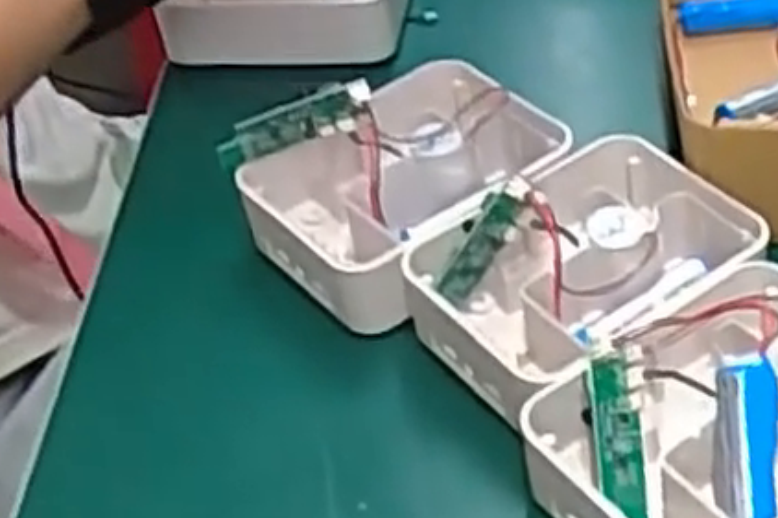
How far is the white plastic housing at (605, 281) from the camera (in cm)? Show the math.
Endpoints: (437, 359), (697, 175)
True size ≈ 13.3 cm
Apparent size = √((697 - 437)² + (359 - 175)²) = 319 px
Focal length ≈ 1300 px
Distance from the camera = focal length · true size / apparent size = 1300 · 13.3 / 319 = 54.2 cm
